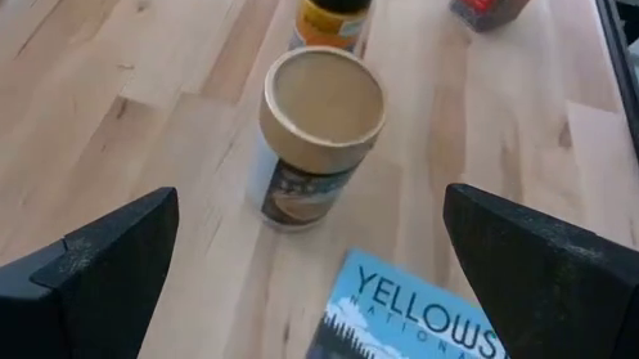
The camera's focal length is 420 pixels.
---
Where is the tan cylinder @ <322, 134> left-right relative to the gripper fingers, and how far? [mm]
right: 14
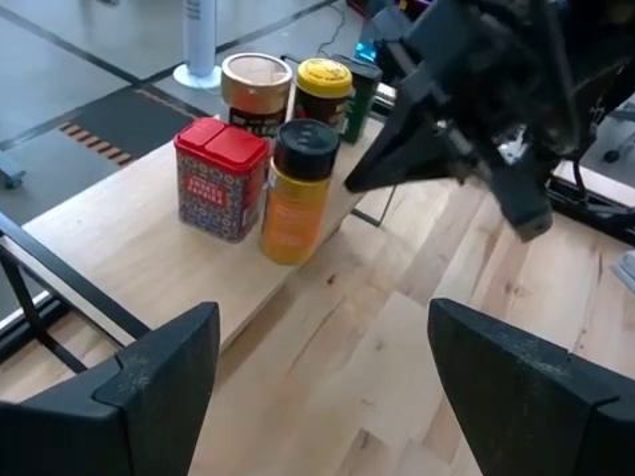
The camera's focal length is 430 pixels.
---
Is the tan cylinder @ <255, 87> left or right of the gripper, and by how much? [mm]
left: 30
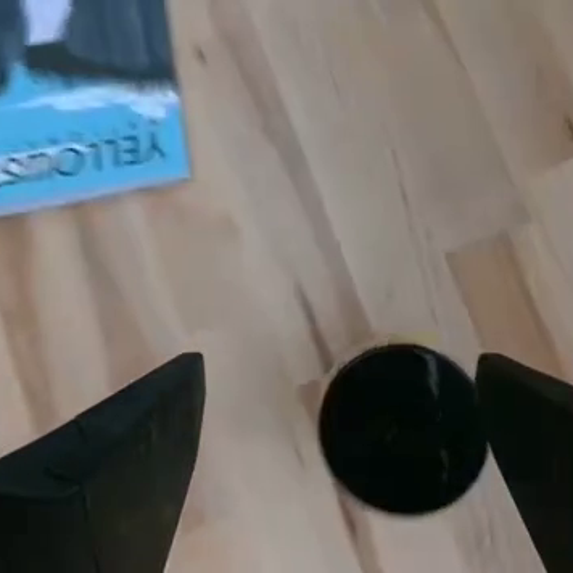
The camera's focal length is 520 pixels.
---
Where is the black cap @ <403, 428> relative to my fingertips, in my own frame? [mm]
right: 17, then down: 25, then forward: 16
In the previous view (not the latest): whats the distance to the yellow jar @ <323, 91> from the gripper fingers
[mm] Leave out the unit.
298
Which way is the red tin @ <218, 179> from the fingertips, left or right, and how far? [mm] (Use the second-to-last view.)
left: 57
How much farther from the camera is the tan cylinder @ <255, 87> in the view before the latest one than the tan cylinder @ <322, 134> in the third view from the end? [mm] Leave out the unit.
160
